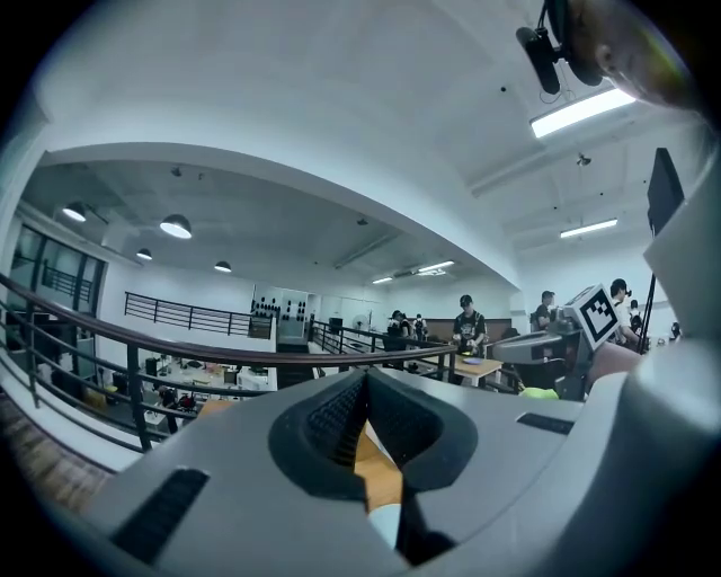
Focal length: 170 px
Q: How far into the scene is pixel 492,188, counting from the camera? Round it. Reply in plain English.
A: Along the camera's viewing axis, pixel 492,188 is 2.1 meters out.
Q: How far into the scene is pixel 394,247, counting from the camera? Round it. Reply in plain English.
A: Along the camera's viewing axis, pixel 394,247 is 4.8 meters out.
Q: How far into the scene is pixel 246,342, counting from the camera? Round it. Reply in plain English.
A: Along the camera's viewing axis, pixel 246,342 is 4.8 meters out.
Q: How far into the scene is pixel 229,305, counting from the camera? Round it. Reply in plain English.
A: Along the camera's viewing axis, pixel 229,305 is 4.8 meters out.
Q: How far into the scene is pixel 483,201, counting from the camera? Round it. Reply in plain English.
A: Along the camera's viewing axis, pixel 483,201 is 2.5 meters out.
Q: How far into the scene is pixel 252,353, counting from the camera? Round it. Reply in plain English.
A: Along the camera's viewing axis, pixel 252,353 is 0.8 meters out.
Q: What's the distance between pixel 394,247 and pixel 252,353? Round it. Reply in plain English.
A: As the crow flies, pixel 394,247 to pixel 252,353 is 4.5 meters.
